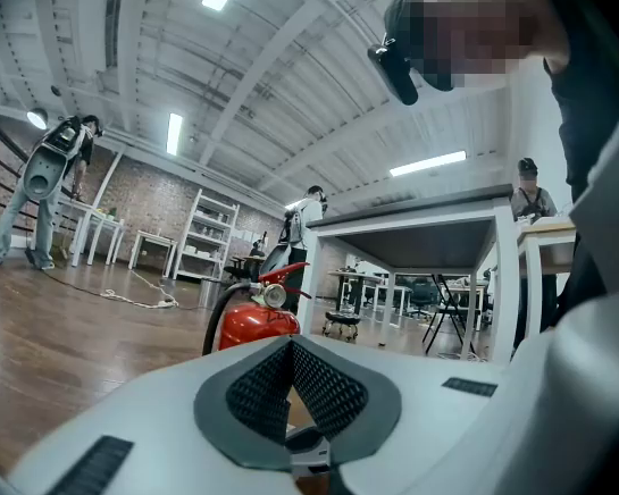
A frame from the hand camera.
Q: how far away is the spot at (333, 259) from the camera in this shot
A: About 6.63 metres
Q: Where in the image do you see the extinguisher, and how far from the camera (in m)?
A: (256, 317), 0.23 metres
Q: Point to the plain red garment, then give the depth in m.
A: Not visible
